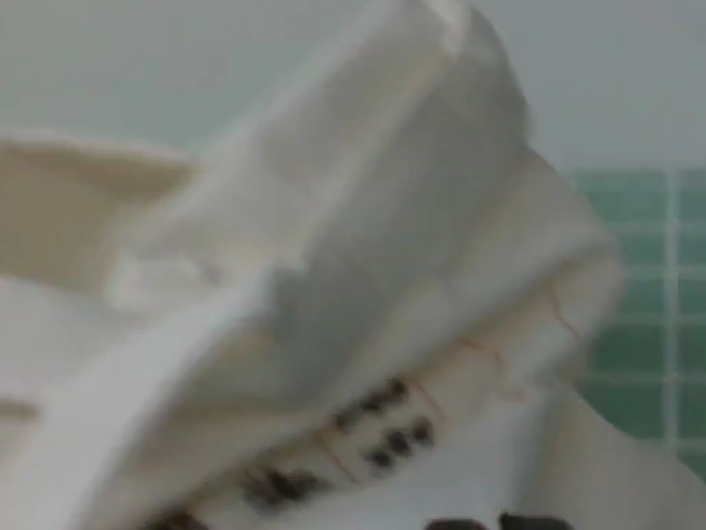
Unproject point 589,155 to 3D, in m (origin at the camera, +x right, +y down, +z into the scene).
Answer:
(0.115, -0.053, 0.600)

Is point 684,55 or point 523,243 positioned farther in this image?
point 684,55

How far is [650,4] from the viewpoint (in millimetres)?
551

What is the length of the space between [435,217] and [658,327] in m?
0.254

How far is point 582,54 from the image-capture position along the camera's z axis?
571 mm

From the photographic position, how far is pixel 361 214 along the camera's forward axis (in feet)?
0.886

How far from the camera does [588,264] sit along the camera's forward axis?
30.0 centimetres

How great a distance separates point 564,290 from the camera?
0.292 meters

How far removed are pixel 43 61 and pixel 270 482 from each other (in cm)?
42.8

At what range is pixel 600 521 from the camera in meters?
0.256

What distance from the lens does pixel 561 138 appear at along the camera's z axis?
1.963 ft

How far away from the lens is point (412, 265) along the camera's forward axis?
0.274m

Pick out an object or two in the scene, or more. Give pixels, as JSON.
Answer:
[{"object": "bag", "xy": [167, 391]}]

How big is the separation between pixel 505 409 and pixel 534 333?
22 millimetres

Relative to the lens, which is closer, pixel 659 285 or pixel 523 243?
pixel 523 243

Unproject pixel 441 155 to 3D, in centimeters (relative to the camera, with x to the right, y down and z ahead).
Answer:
(2.0, -2.5, 28.5)

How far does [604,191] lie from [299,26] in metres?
0.171
